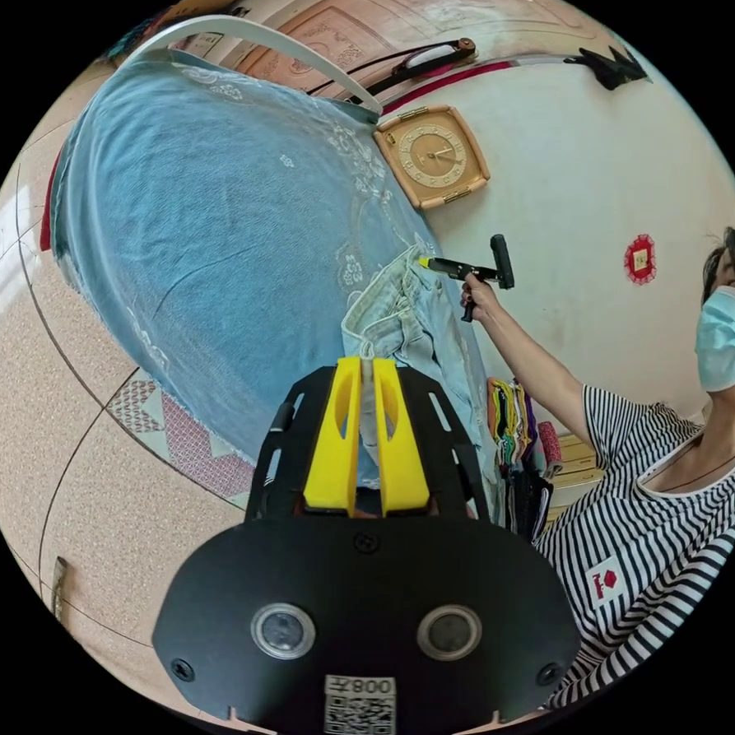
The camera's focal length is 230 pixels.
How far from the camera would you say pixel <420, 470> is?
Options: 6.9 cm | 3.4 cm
6.9 cm
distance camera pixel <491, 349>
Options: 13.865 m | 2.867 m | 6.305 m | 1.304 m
1.304 m
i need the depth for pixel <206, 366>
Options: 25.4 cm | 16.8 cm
16.8 cm
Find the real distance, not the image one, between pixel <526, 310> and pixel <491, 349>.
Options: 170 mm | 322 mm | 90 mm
322 mm
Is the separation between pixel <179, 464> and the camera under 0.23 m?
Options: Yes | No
No
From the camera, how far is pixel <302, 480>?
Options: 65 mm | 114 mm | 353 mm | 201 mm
65 mm
